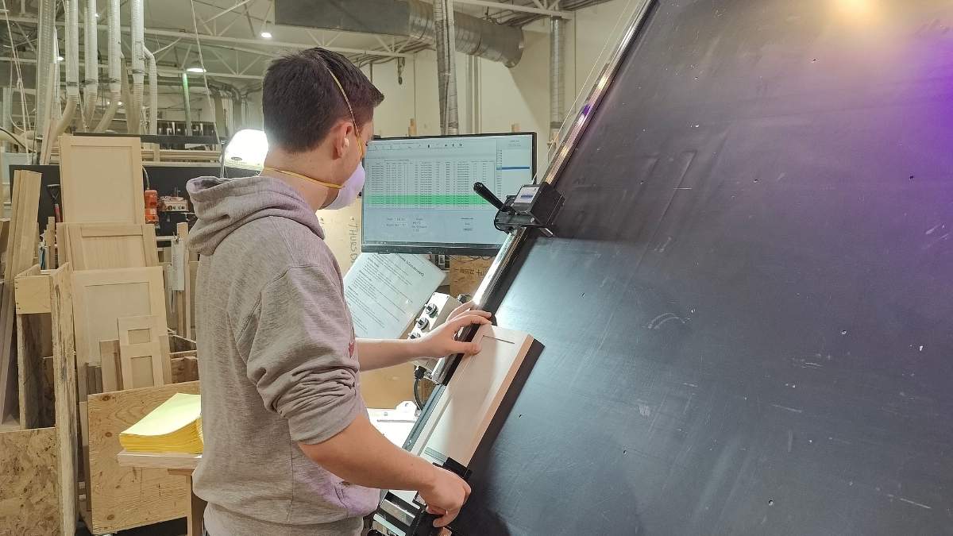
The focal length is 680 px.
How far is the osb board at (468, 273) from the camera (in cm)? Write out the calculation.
Opposite edges: (449, 262), (493, 262)
Actual span ≈ 22.1 cm
Span in pixels = 493 - 449 = 44 px
Distance from the camera = focal length × actual span / span in pixels = 680 × 22.1 / 44 = 341.5 cm
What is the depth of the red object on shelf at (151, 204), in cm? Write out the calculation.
Opposite edges: (151, 189), (151, 223)
Actual span ≈ 21.4 cm
Span in pixels = 223 - 189 = 34 px
Distance from the camera = focal length × actual span / span in pixels = 680 × 21.4 / 34 = 428.0 cm
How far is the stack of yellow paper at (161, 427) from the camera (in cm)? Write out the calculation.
Opposite edges: (119, 434), (203, 434)
Actual span ≈ 22.4 cm
Span in pixels = 203 - 119 = 84 px
Distance from the camera = focal length × actual span / span in pixels = 680 × 22.4 / 84 = 181.3 cm
